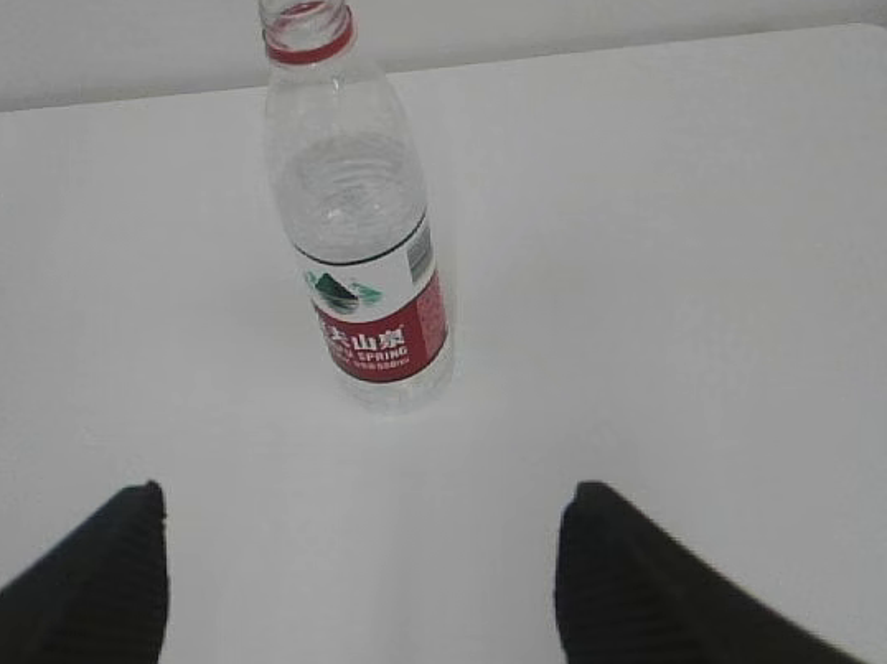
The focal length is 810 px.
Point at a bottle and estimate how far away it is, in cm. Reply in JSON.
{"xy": [338, 150], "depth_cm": 28.8}
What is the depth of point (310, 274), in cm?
32.6
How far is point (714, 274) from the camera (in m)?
0.420
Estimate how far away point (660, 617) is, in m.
0.086
